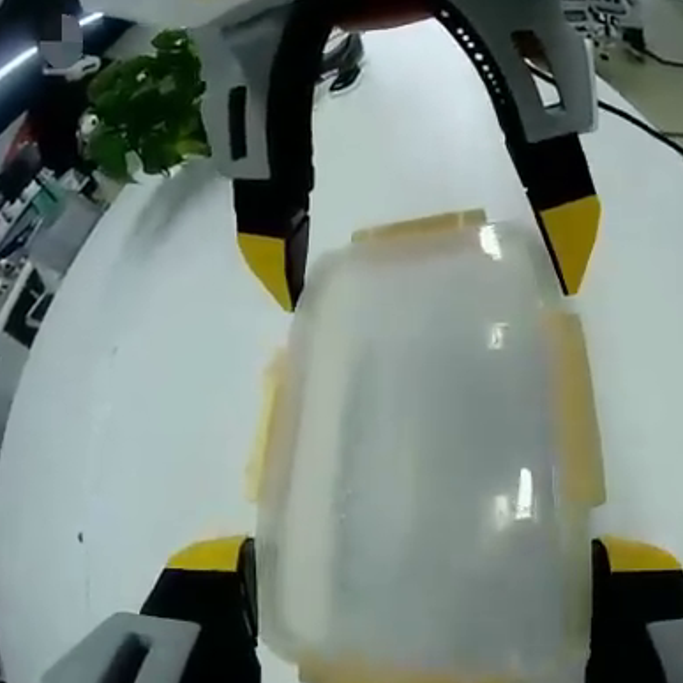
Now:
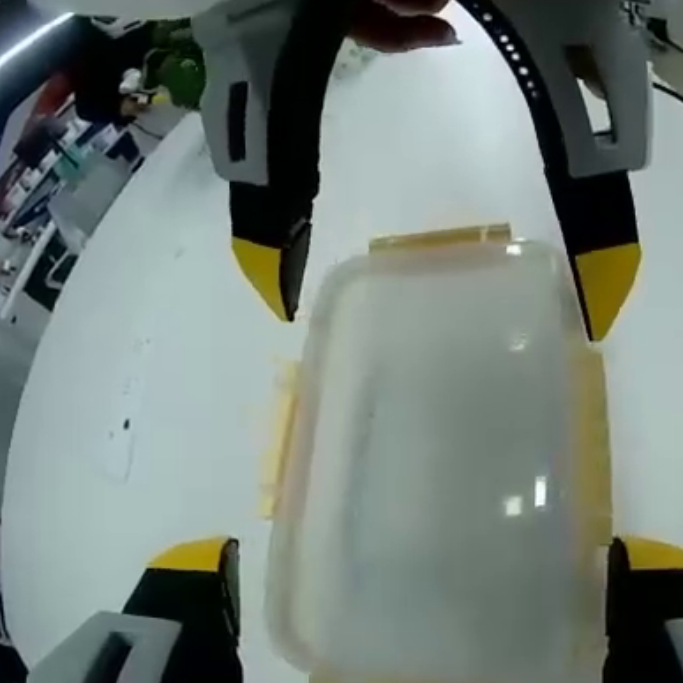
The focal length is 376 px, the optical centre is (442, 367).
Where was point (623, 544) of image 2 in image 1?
on the gripper
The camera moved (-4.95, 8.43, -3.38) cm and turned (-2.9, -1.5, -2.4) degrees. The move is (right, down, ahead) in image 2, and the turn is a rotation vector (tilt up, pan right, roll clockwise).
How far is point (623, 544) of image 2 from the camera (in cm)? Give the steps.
Same point in image 1: it moves with the camera, so can't triangulate
Depth by eye ≈ 9.2 cm
